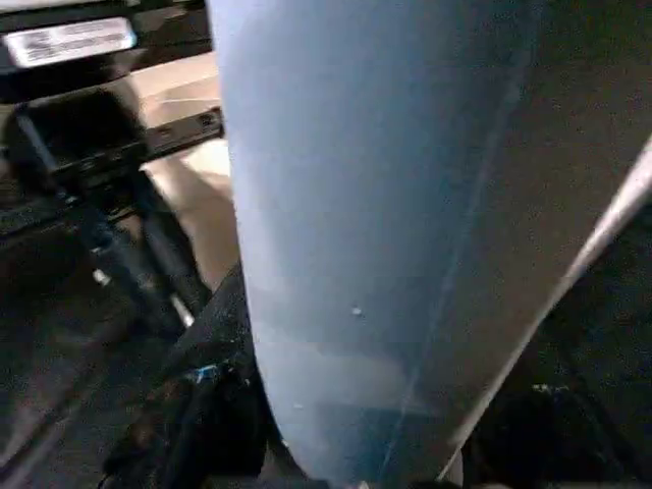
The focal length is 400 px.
the depth at the spot at pixel (404, 74)? Give it in millimeters.
Answer:
37 mm.
Tell me: the spot at pixel (117, 388) or the leg @ (357, 223), which is nearer the camera?
Answer:
The leg @ (357, 223).
Looking at this photo, what's the depth of the spot at pixel (114, 379)? Give it in millimeters.
Answer:
184 mm.
what depth is the spot at pixel (86, 471) at
Give it in millimeters.
Answer:
156 mm.
